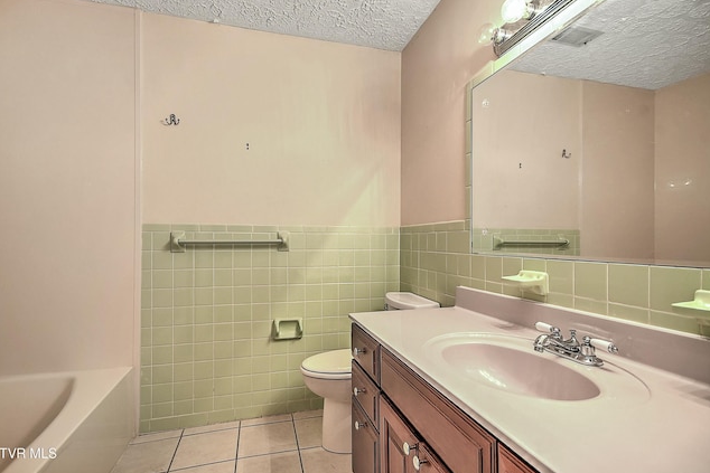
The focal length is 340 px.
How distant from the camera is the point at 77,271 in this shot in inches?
72.9

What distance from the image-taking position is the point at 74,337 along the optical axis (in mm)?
1849

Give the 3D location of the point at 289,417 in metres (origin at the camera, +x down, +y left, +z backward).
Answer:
(1.11, 0.40, -2.10)

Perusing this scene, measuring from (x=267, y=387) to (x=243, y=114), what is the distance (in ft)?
5.50

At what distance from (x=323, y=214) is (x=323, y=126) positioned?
0.56 metres

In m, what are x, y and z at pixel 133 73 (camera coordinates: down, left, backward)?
(-0.92, 1.24, -1.92)

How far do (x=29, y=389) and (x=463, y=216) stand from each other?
2339mm

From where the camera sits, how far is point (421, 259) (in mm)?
2026

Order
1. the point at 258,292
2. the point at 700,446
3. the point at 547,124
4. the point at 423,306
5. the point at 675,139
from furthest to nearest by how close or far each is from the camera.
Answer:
the point at 258,292 → the point at 423,306 → the point at 547,124 → the point at 675,139 → the point at 700,446

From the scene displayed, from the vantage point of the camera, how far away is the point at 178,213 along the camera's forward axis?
198cm

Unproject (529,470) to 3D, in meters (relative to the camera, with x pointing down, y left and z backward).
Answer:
(0.36, -0.27, -0.52)

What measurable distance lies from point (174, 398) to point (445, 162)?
2.02m

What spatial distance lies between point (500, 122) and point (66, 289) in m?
2.33

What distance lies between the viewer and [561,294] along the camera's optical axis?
43.8 inches

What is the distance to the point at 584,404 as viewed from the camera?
2.14ft

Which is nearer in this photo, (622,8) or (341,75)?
(622,8)

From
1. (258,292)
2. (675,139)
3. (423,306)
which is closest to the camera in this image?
(675,139)

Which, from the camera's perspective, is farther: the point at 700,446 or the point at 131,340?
the point at 131,340

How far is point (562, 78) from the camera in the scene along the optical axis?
3.81 ft

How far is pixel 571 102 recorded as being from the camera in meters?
1.12

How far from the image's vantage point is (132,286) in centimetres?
193

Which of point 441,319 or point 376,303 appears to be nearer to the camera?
point 441,319

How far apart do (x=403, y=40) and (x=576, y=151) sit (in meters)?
1.53
